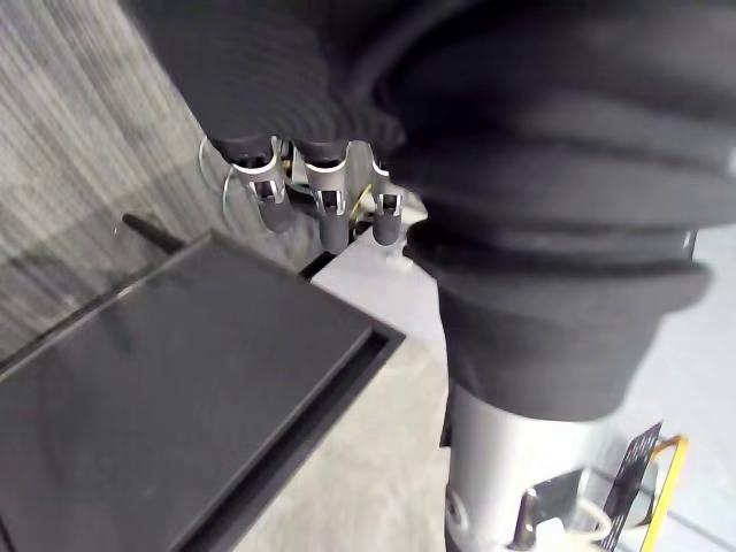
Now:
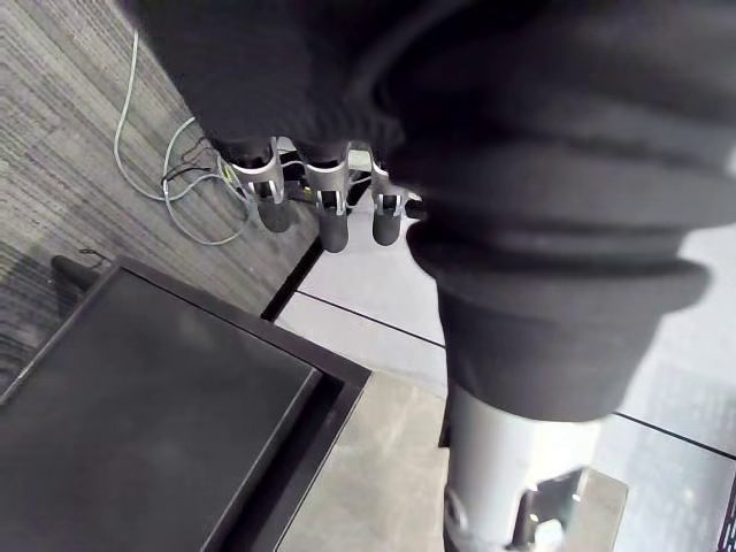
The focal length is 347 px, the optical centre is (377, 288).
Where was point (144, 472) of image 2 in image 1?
[248, 365]
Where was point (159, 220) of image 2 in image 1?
[211, 207]
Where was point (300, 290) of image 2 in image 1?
hidden
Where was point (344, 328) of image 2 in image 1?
hidden
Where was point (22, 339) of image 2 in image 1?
[76, 272]
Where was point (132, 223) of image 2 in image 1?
[190, 203]
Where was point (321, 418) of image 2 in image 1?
[372, 351]
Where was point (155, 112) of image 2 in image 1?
hidden
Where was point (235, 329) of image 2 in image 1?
[312, 295]
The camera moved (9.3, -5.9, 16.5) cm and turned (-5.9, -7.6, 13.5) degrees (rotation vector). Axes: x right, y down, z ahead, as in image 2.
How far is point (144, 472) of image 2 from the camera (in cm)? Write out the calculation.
Match in image 1: (248, 365)
Lens distortion: small
Without the rotation = (248, 365) rotated by (5.9, 7.6, -13.5) degrees = (316, 347)
Disparity in x = 316 − 144 = 172 px
Pixels from centre = 316 − 377 = -61 px
Depth = (focal length × move right − pixels from centre × move ahead) / disparity = (347 × 9.3 − (-61) × 16.5) / 172 = (3227.1 − (-1006.5)) / 172 = 4233.6 / 172 = 24.6 cm
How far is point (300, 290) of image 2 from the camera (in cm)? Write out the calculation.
Match in image 1: hidden, so can't triangulate
Depth by eye ≈ 90.4 cm
